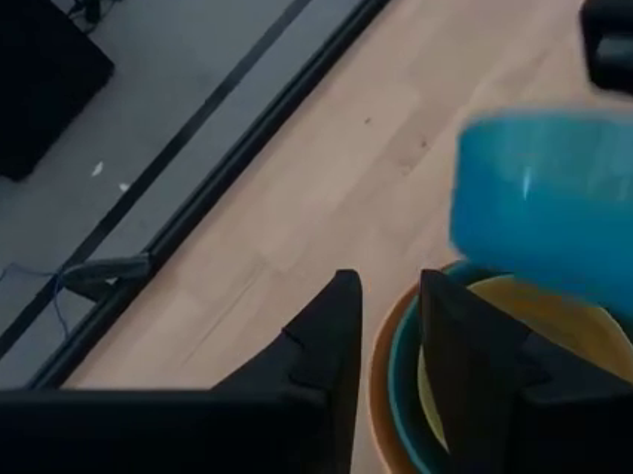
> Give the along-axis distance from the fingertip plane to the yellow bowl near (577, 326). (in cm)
16.0
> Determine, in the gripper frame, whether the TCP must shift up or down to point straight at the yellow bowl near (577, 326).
down
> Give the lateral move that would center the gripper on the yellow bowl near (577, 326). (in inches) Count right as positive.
5.1
